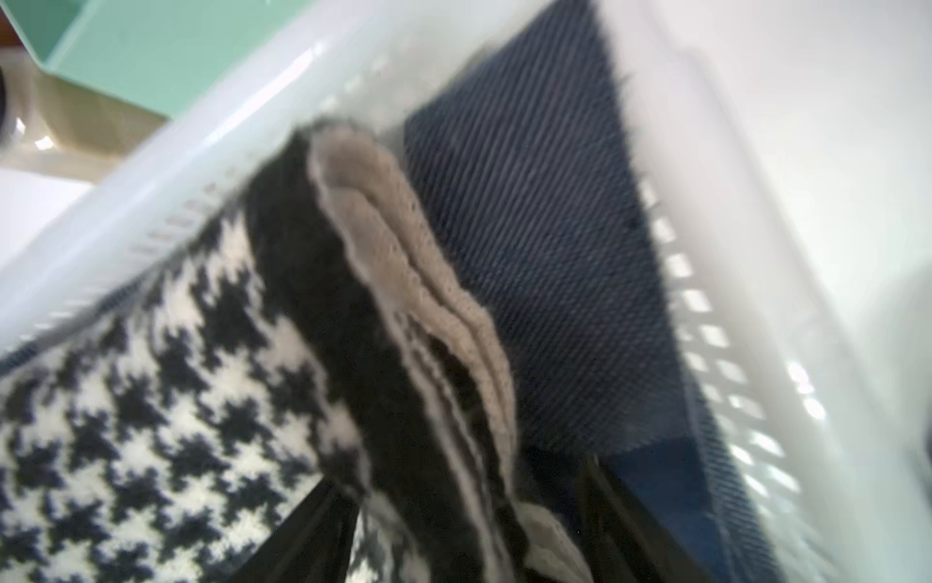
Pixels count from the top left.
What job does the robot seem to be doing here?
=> handling folded cloth in a basket
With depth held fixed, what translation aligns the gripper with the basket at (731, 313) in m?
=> 0.065 right / 0.046 up
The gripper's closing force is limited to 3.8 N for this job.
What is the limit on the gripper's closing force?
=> The closing force is limited to 3.8 N.
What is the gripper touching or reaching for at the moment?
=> the black and white patterned fabric
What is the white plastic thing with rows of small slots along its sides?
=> a basket
